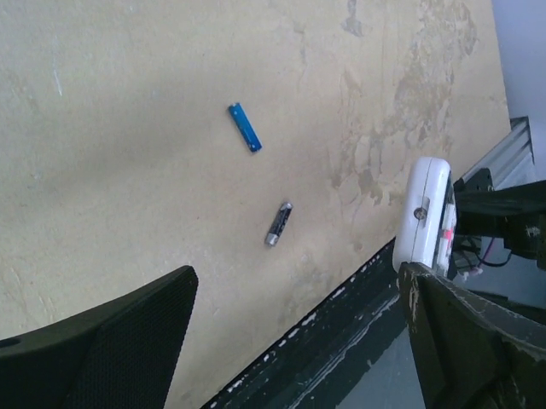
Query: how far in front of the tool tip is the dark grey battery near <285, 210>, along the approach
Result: Around 0.143 m forward.
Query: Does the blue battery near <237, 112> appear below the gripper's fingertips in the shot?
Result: Nope.
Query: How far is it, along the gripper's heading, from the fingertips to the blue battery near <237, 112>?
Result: About 0.179 m.
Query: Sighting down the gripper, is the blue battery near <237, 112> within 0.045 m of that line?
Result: Nope.
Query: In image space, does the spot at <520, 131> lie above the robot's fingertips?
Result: Yep.
